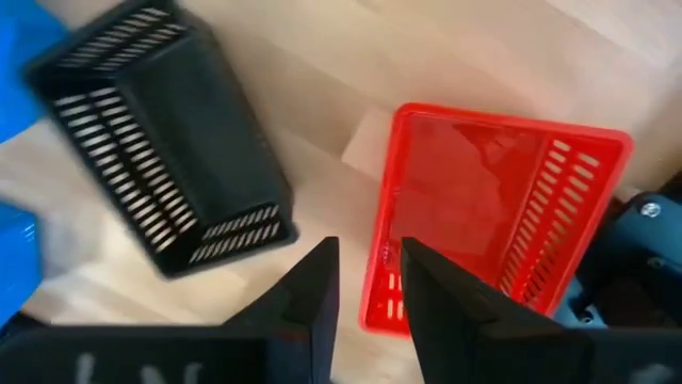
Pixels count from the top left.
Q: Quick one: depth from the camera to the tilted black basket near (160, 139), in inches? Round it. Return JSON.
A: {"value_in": 10}
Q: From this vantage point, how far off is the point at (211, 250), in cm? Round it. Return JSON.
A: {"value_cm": 23}
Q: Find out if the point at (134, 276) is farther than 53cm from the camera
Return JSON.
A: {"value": false}
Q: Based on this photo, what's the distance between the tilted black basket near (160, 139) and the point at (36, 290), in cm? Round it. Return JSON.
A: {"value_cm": 24}
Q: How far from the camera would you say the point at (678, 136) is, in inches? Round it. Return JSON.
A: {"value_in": 8}
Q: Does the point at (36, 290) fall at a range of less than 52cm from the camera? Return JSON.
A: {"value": true}
